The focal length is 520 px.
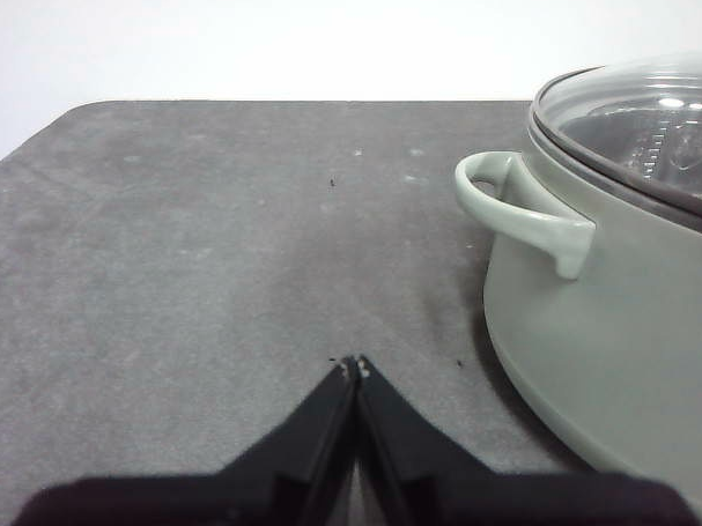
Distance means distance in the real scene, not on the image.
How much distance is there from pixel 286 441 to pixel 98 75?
781 mm

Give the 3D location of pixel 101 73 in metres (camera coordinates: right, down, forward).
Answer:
(-0.343, -0.261, 0.731)

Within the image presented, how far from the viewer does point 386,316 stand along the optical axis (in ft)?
1.12

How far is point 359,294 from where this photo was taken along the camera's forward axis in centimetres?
36.1

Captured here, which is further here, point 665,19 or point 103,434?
point 665,19

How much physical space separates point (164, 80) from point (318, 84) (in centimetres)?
21.3

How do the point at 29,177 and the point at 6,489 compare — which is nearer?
the point at 6,489

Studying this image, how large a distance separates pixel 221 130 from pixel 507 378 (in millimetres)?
490

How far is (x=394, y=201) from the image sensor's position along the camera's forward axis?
1.581 ft

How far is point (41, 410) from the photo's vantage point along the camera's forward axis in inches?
10.91

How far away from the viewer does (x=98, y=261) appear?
1.306 feet

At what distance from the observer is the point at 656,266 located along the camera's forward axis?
0.18m

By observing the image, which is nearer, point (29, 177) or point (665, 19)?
point (29, 177)

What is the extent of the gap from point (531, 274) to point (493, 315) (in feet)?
0.18

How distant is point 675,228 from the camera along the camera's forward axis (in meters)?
0.17

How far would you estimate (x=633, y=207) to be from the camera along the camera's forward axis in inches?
7.04

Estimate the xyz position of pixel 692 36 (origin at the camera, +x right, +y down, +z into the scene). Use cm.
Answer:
(47.0, -31.3, 72.3)
